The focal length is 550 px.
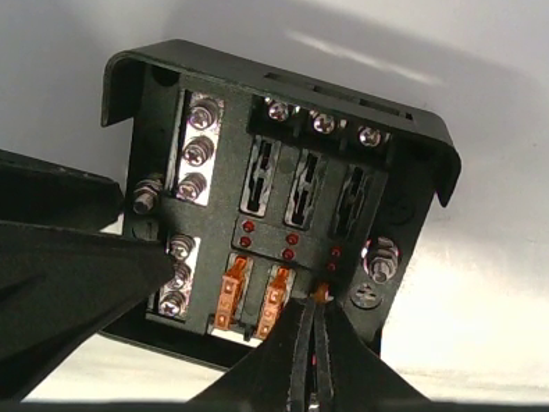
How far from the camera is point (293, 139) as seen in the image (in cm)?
13.7

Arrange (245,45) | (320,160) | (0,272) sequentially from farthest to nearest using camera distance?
1. (245,45)
2. (320,160)
3. (0,272)

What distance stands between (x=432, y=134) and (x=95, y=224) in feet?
0.350

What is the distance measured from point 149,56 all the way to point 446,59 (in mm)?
77

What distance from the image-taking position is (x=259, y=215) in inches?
5.76

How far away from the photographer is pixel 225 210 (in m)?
0.147

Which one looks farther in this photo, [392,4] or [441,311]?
[441,311]

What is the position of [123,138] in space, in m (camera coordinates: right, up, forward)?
(-0.047, 0.021, 0.176)

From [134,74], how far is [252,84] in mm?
31

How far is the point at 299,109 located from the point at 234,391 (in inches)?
3.05

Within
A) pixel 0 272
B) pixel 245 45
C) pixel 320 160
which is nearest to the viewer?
pixel 0 272

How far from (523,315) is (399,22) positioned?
0.100 metres

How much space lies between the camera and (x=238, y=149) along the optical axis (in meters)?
0.140

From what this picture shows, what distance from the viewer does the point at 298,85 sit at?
0.139 metres

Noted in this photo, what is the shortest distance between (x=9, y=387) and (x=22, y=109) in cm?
8.9

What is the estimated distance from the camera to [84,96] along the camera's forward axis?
0.174m

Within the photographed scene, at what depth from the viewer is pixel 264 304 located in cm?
15.2

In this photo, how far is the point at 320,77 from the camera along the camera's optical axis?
0.156m

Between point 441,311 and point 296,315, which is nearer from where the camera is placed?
point 296,315

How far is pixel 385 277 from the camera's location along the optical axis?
14.7 cm

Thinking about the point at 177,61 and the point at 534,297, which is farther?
the point at 534,297

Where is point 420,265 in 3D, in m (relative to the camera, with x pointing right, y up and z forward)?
(0.047, -0.019, 0.171)

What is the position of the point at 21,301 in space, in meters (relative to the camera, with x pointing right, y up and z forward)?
(-0.055, -0.021, 0.122)
